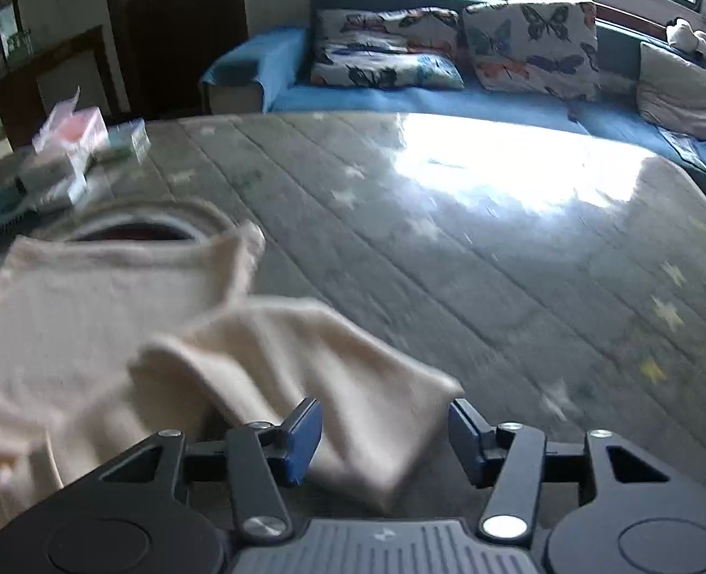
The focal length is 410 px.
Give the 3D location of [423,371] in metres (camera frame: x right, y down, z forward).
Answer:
(0.035, 0.042, 0.199)

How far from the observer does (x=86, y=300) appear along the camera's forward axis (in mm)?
270

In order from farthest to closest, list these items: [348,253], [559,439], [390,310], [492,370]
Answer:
[348,253] → [390,310] → [492,370] → [559,439]

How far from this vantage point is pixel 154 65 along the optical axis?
2.03 m

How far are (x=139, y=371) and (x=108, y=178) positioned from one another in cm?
35.2

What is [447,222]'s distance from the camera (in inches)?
12.18

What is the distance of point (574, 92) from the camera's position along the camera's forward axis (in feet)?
4.76

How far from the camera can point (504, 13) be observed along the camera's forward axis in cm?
137.6

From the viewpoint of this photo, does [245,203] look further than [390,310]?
Yes

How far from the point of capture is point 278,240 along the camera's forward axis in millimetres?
302

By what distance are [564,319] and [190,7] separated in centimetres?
251.4

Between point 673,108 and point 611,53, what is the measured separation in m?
0.39

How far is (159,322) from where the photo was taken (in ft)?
0.82

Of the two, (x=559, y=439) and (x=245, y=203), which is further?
(x=245, y=203)

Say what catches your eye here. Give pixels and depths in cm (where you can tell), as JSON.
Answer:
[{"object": "teal tray", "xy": [16, 197]}, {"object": "cream garment", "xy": [82, 313], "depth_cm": 26.1}, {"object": "quilted grey table cover", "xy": [494, 258], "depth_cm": 27.8}]

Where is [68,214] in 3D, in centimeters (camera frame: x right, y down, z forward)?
(-31.2, -8.3, 36.4)

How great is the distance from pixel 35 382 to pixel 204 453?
23.4 centimetres

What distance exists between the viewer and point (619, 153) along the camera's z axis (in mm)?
404
